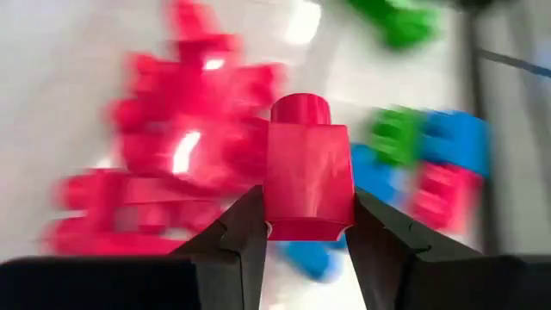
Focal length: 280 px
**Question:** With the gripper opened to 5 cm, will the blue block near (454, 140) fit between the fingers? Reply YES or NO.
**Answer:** NO

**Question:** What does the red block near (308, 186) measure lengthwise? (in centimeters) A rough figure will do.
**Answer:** 6 cm

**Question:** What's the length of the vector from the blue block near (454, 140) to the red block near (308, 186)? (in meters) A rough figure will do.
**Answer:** 0.25 m

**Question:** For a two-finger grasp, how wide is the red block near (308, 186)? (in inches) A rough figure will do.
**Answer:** 1 in

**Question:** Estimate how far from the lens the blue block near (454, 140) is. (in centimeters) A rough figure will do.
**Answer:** 28 cm

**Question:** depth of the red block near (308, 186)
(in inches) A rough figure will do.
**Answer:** 4 in

